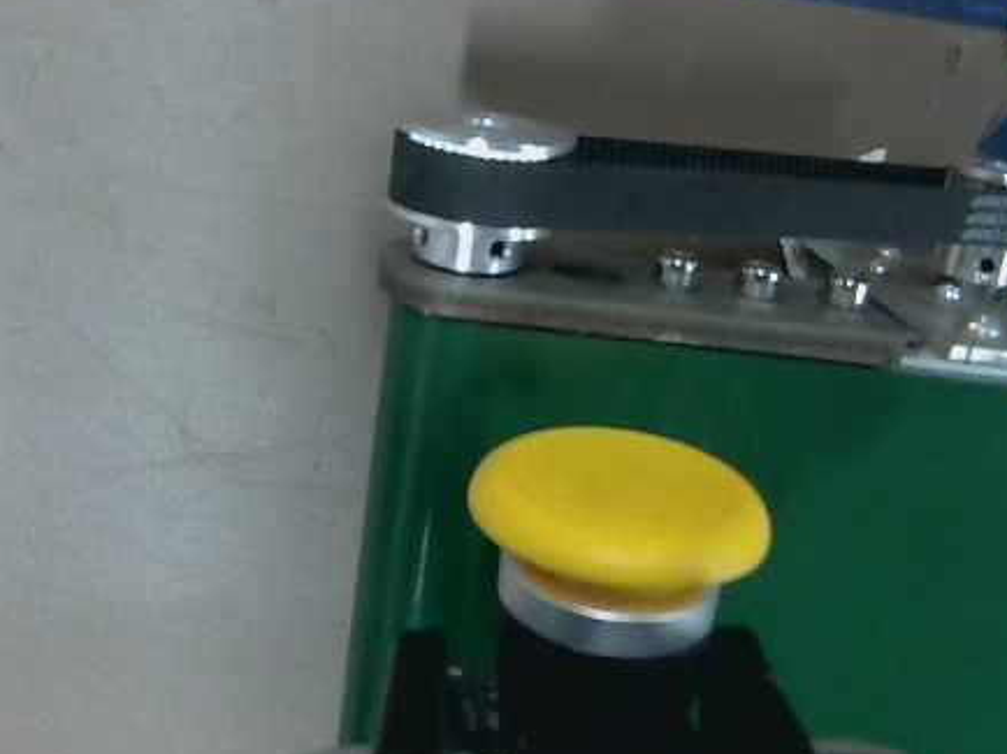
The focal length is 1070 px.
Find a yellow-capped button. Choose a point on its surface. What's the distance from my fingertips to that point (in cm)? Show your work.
Where the fingertips would meet: at (569, 693), depth ~ 16.0 cm
Yellow-capped button: at (627, 518), depth ~ 13.9 cm
Forward = object depth - fingertip depth = 13.9 - 16.0 = -2.1 cm
Right of the fingertips ~ 0.6 cm
Down from the fingertips ~ -3.0 cm
Straight-line distance = sqrt(forward**2 + right**2 + down**2) = sqrt((-2.1)**2 + 0.6**2 + (-3.0)**2) = 3.7 cm
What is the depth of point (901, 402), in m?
0.172
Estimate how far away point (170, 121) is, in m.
0.221
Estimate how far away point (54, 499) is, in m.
0.250
